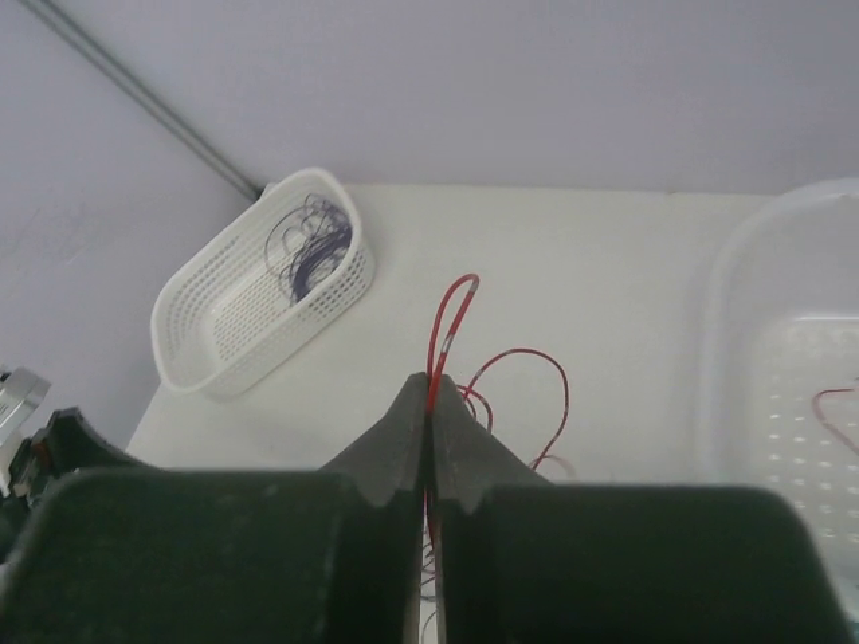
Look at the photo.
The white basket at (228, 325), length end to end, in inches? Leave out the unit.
14.3
